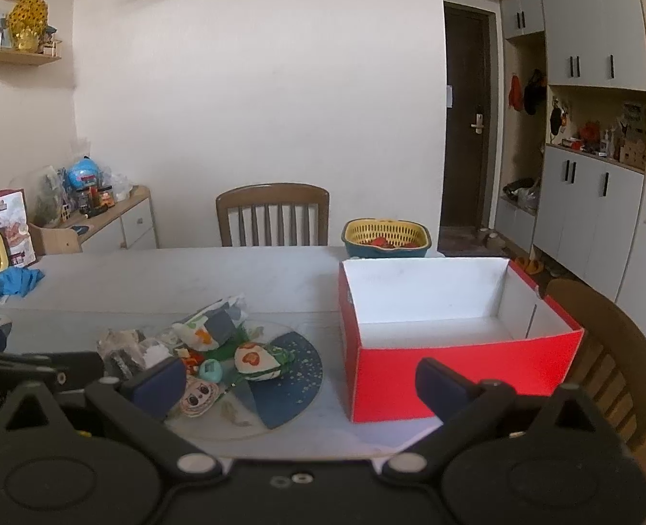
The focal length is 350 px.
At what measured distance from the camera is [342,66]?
1299mm

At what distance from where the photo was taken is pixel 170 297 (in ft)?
2.089

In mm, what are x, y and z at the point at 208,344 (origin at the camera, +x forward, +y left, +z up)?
(464, 157, -112)

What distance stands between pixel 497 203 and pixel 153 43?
2.997 m

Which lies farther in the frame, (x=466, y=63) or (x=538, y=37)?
(x=466, y=63)

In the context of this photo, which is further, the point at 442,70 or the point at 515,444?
the point at 442,70

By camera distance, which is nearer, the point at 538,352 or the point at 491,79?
the point at 538,352

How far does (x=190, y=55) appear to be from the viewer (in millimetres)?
1221

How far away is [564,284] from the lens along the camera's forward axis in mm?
649

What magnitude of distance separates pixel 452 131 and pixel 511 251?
117.0 cm

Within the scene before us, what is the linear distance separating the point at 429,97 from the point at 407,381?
1.360 m

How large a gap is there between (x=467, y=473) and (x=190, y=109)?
1540 mm

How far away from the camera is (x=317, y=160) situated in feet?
4.750

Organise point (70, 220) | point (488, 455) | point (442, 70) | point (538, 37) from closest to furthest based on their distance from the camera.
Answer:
point (488, 455) < point (70, 220) < point (442, 70) < point (538, 37)

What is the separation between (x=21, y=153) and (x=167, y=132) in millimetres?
628

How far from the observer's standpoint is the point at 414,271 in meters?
0.530

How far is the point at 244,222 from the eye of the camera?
1482 mm

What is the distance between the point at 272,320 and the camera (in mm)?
573

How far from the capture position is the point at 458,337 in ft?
1.703

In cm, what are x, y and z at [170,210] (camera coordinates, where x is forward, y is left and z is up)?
(147.4, 67.2, 23.5)

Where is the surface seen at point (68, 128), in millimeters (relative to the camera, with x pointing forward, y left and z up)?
(1199, 1103, 605)

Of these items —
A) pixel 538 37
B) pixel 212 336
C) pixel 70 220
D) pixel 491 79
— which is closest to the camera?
pixel 212 336

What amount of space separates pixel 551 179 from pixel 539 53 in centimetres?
128.7
